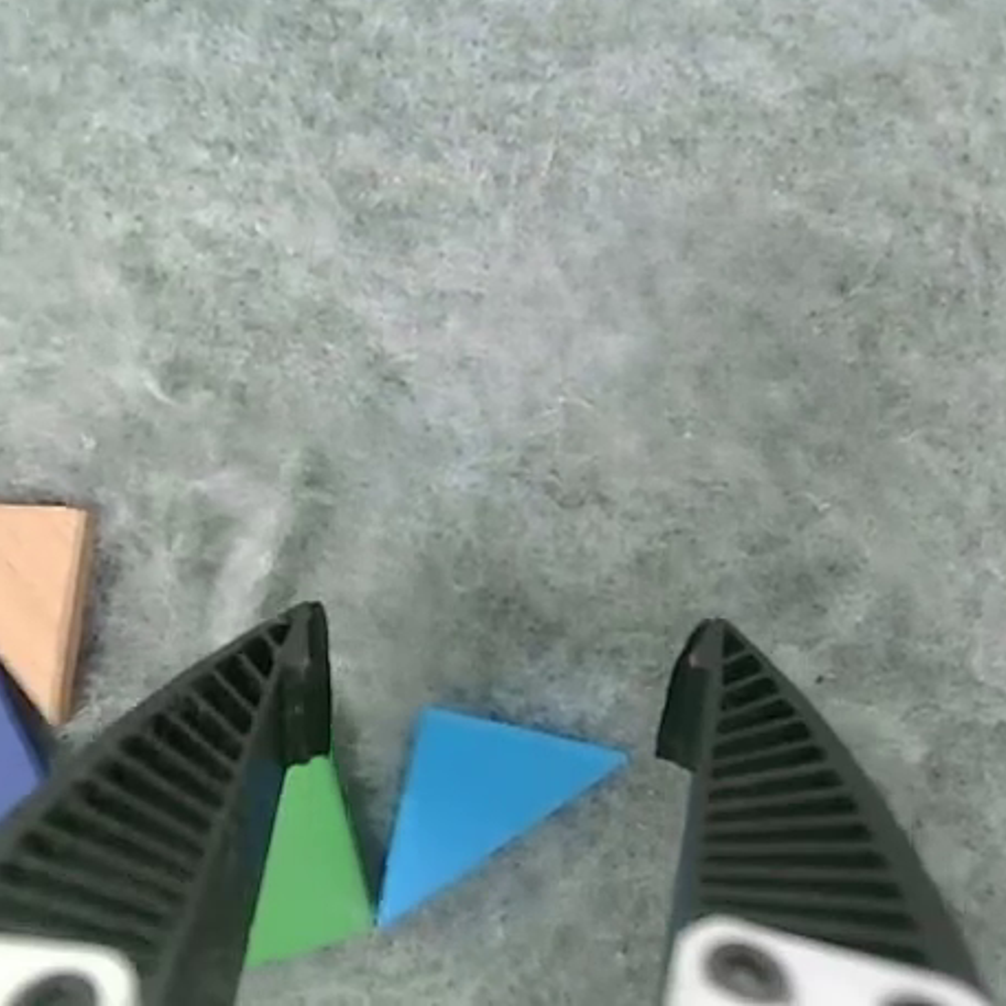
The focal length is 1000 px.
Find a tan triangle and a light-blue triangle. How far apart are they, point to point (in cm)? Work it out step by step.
Tan triangle: at (9, 560), depth: about 17.4 cm
Light-blue triangle: at (487, 780), depth: about 16.8 cm
Difference across the image: about 9.0 cm
Depth difference = 17.4 - 16.8 = 0.6 cm
Total distance = sqrt(difference across the image^2 + depth difference^2) = sqrt(9.0^2 + 0.6^2) = 9.0 cm
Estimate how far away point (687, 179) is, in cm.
20.5
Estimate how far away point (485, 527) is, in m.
0.186
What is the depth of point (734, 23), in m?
0.214
